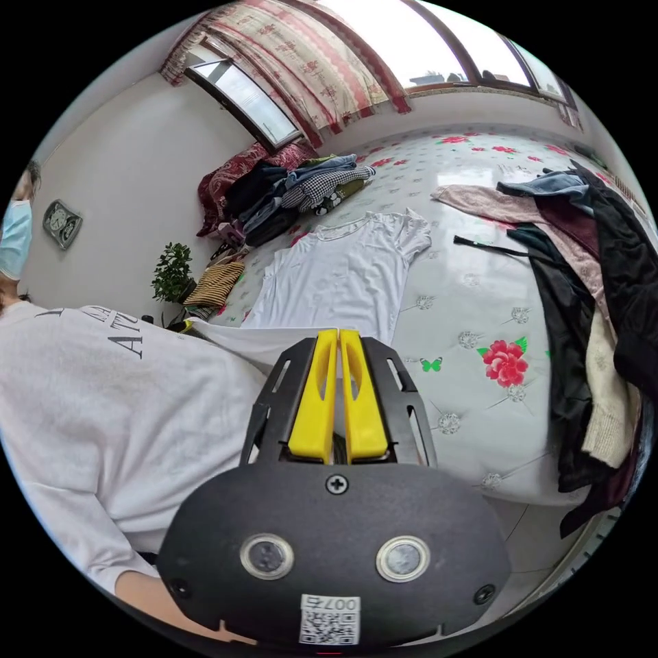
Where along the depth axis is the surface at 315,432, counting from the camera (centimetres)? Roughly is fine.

about 6 cm

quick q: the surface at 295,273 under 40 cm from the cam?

no

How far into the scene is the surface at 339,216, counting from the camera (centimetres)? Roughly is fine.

about 71 cm

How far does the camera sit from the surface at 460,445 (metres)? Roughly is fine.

about 0.21 m

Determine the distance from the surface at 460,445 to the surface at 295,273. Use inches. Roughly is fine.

about 26 in

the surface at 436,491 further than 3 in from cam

no

